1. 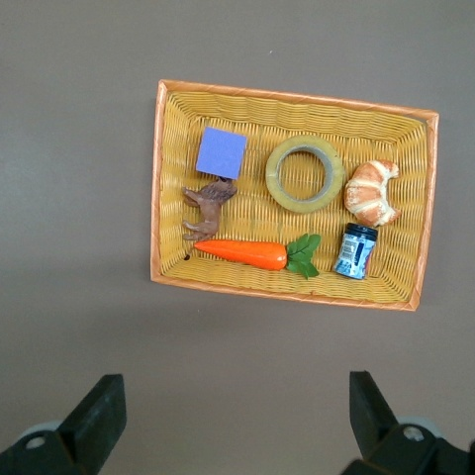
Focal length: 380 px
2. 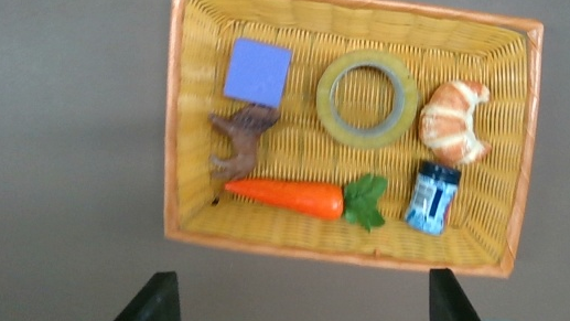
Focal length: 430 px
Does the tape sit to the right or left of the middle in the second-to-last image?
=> Right.
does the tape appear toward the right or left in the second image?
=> Right.
